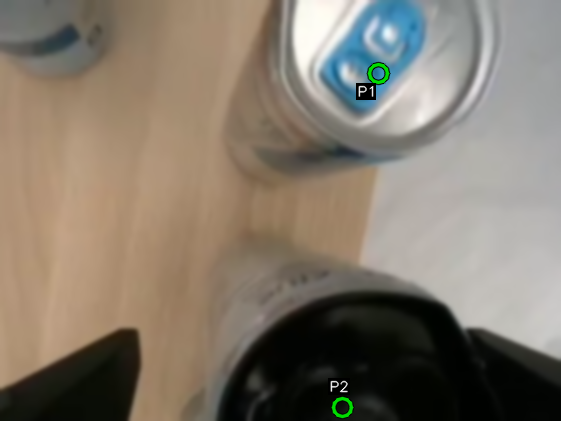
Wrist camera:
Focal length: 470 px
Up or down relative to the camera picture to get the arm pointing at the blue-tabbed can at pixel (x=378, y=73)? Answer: up
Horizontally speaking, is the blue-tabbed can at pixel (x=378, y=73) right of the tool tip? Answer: yes
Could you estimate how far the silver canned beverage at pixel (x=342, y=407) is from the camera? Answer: 88 mm
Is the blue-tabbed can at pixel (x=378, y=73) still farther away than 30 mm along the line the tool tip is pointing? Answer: no
